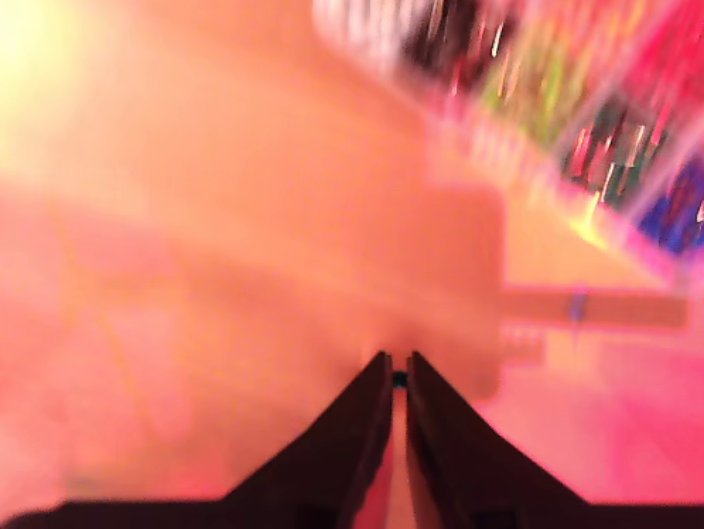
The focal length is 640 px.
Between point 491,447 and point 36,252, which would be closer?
point 491,447

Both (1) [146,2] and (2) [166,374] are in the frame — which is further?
(2) [166,374]

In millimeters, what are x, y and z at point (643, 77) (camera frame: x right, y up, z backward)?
(73, 47, -154)

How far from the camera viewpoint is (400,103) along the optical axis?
0.176m

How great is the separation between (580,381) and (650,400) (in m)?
0.021

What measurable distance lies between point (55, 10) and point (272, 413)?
135 mm

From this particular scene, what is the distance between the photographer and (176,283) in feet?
0.656

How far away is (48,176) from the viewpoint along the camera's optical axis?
0.199 metres

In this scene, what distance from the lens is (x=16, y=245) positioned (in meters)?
0.206

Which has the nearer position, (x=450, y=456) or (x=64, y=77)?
(x=450, y=456)

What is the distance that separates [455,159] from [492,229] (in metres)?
0.023

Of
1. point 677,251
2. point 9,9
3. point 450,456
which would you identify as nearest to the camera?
point 450,456

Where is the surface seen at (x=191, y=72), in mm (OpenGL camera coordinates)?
(-46, 55, -185)

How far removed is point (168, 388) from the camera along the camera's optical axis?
0.208 m

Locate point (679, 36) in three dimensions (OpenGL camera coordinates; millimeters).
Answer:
(80, 56, -151)

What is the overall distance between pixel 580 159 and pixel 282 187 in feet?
0.274

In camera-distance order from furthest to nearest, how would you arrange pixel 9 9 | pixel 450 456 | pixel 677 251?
pixel 9 9, pixel 677 251, pixel 450 456

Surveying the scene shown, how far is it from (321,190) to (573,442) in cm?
10.5

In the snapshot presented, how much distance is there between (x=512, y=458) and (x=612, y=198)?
97 mm

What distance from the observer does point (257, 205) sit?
0.190 meters

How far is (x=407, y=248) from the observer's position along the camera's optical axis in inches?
7.29

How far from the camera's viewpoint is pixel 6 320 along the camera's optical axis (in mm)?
212

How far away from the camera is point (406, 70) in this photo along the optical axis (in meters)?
0.173
